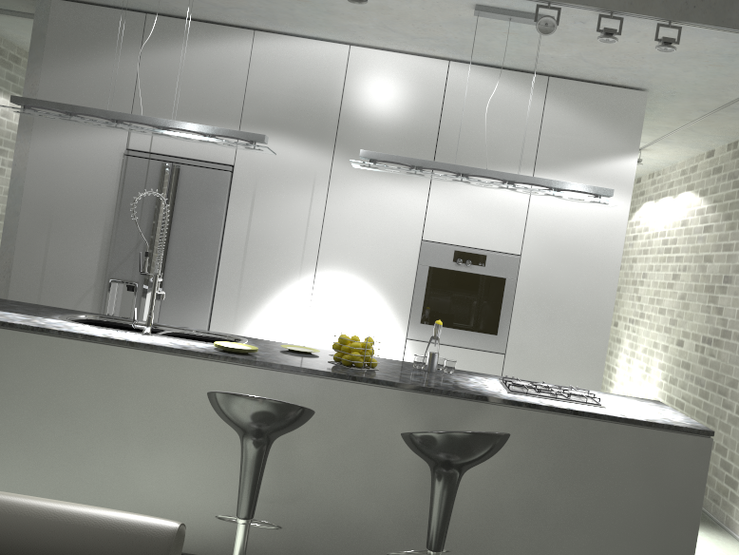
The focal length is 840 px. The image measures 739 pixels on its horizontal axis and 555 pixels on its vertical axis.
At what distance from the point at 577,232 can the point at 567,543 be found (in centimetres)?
249

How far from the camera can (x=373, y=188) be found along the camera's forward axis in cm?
588

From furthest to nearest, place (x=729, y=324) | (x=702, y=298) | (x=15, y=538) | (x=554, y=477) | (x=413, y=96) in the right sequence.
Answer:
(x=702, y=298) → (x=729, y=324) → (x=413, y=96) → (x=554, y=477) → (x=15, y=538)

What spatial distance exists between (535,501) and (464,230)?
235cm

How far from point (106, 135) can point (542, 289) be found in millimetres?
3223

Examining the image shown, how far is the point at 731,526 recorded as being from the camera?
5.88 meters

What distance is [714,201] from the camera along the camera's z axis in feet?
23.8

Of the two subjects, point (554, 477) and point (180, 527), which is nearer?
point (180, 527)

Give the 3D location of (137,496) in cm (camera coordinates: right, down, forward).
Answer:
(-110, 104, 406)

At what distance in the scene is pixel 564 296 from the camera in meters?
5.82

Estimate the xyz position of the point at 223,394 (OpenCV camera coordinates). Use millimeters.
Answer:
(-582, 470, 3407)

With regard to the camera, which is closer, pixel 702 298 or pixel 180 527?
pixel 180 527

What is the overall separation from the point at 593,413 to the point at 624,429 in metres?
0.17

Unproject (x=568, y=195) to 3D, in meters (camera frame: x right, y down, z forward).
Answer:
(1.07, -0.44, 4.49)

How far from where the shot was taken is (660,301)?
8378 millimetres

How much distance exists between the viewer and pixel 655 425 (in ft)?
12.9

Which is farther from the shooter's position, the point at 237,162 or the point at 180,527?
the point at 237,162

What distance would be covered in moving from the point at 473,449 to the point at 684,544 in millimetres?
1376

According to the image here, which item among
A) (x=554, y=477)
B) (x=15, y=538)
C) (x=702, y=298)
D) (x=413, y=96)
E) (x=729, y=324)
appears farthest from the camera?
(x=702, y=298)

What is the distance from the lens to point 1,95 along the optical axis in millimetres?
6665

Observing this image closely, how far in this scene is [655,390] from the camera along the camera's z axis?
8093 mm

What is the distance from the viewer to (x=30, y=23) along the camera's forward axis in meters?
6.64

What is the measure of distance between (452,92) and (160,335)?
107 inches
